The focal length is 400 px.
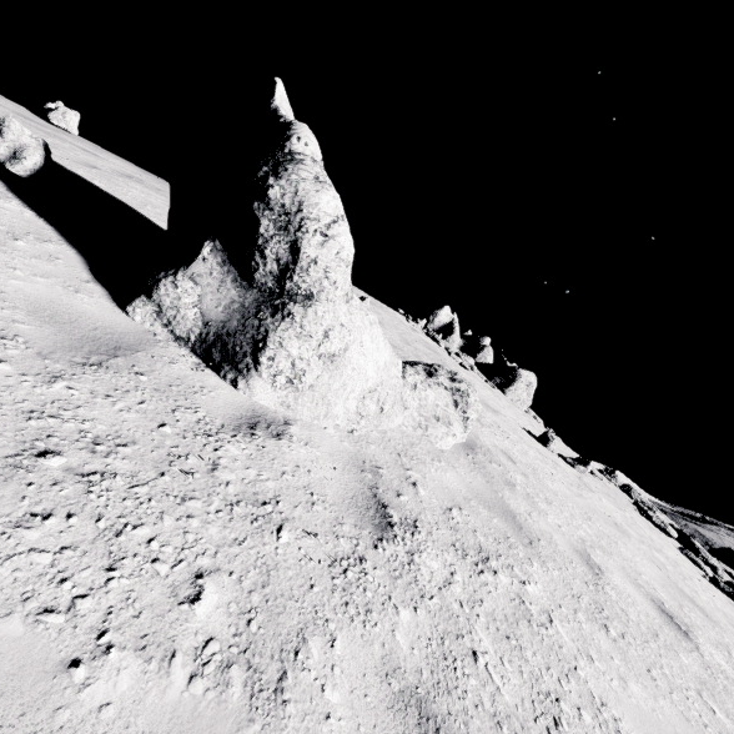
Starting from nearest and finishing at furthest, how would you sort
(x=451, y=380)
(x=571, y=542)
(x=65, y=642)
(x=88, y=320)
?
(x=65, y=642) < (x=88, y=320) < (x=571, y=542) < (x=451, y=380)

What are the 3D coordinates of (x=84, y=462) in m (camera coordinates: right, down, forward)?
(-1.26, 0.43, 1.80)

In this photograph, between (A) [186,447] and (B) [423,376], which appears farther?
(B) [423,376]

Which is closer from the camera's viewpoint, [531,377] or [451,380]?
[451,380]

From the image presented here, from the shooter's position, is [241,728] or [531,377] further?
[531,377]

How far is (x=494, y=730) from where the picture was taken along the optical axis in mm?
1797

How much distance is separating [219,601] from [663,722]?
9.79 ft

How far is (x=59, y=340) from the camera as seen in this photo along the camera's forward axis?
8.14 feet

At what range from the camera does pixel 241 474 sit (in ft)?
7.73

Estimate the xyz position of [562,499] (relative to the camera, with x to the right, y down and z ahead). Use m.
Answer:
(3.23, 2.19, 6.66)

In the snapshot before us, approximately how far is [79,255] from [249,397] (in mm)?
2262

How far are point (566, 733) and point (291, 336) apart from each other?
2.92 meters

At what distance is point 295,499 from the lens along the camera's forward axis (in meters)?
2.44

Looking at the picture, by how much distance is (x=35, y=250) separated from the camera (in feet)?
11.0

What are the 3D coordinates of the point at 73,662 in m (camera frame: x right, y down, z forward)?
(-0.85, 0.85, 1.17)

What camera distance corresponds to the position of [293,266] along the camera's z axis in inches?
130

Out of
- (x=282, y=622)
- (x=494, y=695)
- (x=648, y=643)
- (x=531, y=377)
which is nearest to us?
(x=282, y=622)

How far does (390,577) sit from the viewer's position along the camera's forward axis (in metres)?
2.31

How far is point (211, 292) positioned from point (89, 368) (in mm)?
1232

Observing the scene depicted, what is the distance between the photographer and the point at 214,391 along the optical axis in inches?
120

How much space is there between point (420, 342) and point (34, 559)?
13505 millimetres

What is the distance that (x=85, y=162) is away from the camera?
748 cm

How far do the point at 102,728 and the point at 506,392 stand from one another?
27756mm
